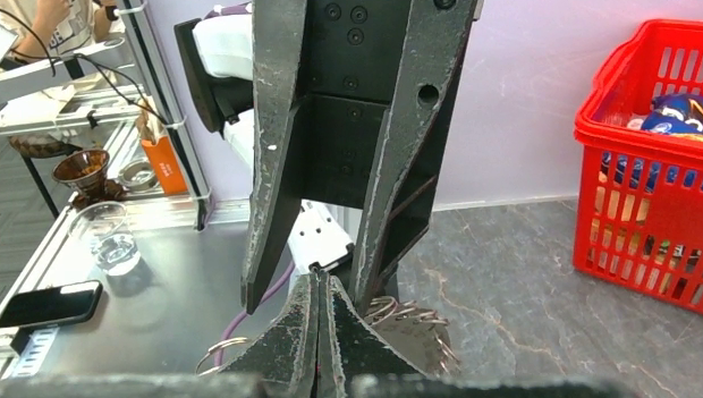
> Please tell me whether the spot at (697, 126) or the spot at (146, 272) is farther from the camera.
the spot at (146, 272)
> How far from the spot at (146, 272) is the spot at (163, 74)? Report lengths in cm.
30.5 cm
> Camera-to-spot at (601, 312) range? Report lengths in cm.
62.1 cm
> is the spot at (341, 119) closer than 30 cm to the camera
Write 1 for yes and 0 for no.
1
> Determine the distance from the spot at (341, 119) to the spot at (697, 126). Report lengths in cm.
63.2 cm
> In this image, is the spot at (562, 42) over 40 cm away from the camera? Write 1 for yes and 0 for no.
1
